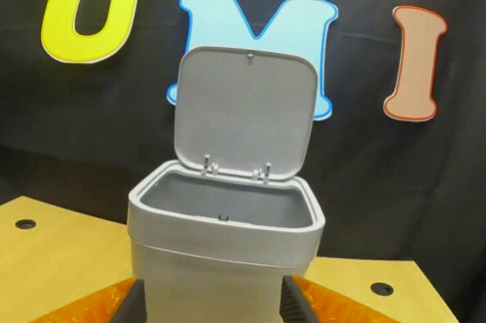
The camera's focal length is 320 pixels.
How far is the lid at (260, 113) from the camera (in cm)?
42.7
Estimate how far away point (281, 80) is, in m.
0.392
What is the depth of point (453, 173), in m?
0.606
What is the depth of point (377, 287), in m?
0.573
